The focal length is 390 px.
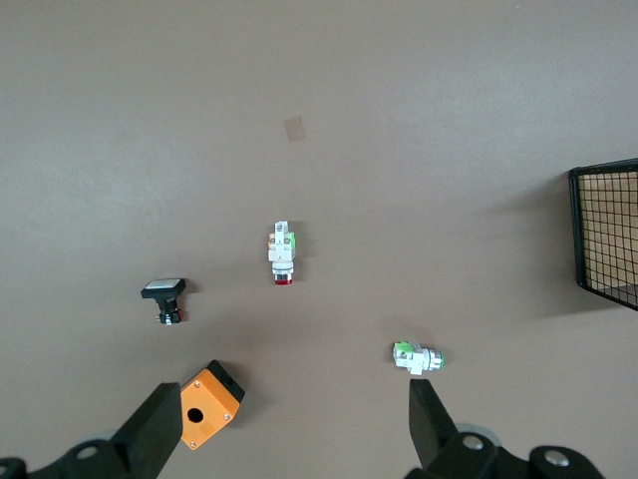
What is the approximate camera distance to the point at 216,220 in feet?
1.74

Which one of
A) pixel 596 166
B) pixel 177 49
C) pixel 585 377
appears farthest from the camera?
pixel 585 377

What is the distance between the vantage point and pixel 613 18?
466 mm

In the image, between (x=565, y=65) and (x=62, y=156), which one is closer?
(x=565, y=65)

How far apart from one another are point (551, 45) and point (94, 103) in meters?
0.59

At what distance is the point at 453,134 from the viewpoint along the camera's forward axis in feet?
1.63

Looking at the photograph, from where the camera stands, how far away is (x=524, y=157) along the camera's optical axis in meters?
0.50

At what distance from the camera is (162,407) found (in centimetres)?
13.3

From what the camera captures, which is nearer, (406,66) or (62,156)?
(406,66)

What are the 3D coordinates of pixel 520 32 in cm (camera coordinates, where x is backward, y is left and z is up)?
(-47.3, -24.6, 26.1)

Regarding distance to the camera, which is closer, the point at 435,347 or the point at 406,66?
the point at 406,66

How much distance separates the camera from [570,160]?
1.618 feet

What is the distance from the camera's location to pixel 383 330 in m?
0.54

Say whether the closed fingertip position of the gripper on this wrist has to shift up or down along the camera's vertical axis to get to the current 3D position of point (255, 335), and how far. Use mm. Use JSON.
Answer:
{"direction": "down", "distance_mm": 69}

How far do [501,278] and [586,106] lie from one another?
241 mm

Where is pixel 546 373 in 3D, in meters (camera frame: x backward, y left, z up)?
(-0.538, -0.316, -0.182)

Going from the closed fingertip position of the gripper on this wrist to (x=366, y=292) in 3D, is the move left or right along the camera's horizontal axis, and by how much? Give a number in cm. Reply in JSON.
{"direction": "right", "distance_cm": 7.1}

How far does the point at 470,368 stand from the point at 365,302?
0.580 ft

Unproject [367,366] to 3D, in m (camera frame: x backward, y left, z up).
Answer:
(-0.551, -0.065, -0.175)

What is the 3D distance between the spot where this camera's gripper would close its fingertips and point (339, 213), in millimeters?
372

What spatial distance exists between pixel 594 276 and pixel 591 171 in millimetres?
140

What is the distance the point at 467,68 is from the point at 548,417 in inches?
19.47

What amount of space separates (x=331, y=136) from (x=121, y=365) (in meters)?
0.45

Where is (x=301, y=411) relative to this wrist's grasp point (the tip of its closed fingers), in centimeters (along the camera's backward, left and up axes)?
(-40.3, 2.0, -18.5)

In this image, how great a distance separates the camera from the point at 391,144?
50.2 cm

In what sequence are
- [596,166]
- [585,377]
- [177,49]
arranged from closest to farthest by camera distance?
[596,166]
[177,49]
[585,377]

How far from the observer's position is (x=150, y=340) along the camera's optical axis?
56.4 centimetres
